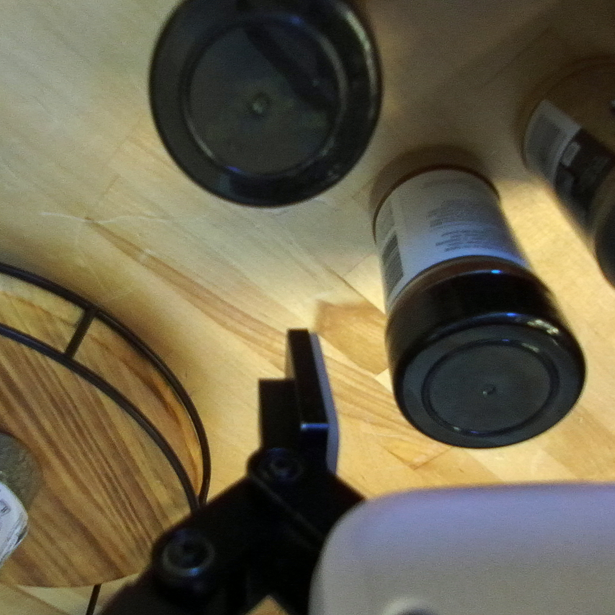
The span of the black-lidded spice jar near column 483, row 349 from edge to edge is 3.9 cm.
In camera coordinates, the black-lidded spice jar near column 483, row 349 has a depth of 13.9 cm.
